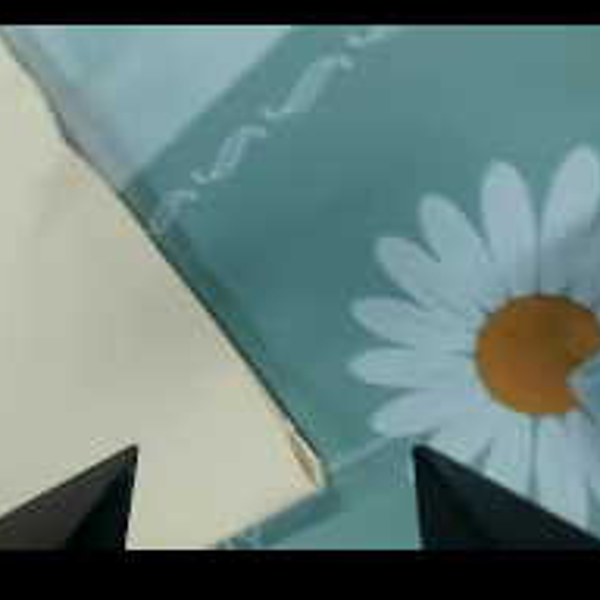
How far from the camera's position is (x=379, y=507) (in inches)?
10.37

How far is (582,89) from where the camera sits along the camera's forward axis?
0.208 metres

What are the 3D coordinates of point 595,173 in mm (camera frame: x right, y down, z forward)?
(84, -36, 211)

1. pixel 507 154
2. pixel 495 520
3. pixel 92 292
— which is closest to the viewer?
pixel 495 520

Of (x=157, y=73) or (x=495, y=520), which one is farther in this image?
(x=157, y=73)

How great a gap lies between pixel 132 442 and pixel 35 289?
81 mm

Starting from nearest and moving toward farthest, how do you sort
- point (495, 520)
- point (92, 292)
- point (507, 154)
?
point (495, 520), point (507, 154), point (92, 292)

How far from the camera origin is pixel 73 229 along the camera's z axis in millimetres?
303

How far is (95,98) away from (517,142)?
16.4 cm

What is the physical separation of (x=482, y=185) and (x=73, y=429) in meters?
0.211

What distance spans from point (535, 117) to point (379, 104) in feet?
0.160

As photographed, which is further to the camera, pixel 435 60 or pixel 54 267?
pixel 54 267

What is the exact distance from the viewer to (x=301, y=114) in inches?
9.77

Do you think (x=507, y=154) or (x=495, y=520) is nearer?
(x=495, y=520)

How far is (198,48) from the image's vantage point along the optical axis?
0.261 metres

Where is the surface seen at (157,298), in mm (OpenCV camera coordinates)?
(-58, -1, 288)

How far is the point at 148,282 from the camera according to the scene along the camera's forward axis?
28.9 centimetres

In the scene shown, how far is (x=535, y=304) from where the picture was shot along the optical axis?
22.6 centimetres

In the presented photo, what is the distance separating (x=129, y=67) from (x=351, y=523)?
19.4cm

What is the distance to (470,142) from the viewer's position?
225mm

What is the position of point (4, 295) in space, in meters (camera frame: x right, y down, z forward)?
(-0.136, -0.002, 0.325)

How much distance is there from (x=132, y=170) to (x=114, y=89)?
0.104 feet

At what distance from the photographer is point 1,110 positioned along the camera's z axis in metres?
0.308
